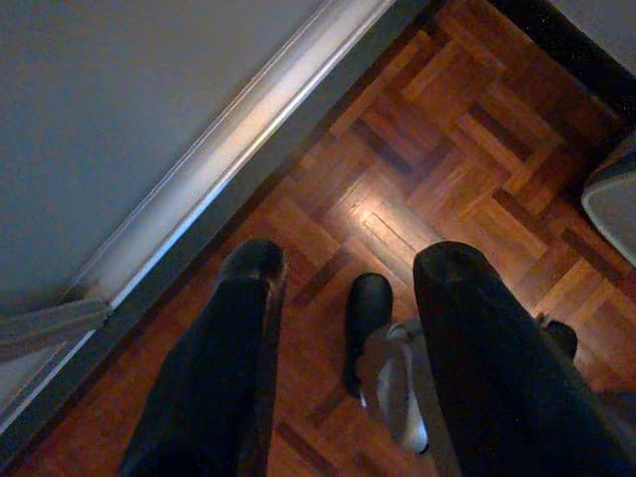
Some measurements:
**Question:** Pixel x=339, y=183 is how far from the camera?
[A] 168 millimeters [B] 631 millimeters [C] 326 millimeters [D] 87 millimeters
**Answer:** [B]

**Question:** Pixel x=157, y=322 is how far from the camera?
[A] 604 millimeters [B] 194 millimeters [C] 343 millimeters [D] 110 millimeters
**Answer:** [A]

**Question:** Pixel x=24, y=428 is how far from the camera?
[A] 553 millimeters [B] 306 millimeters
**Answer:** [A]

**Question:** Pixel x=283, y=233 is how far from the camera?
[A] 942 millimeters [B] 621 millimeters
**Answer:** [B]

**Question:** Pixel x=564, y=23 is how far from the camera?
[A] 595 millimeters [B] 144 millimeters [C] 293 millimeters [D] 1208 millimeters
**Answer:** [A]

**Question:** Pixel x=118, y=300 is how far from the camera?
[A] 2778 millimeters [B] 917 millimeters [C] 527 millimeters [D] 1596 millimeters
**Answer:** [C]

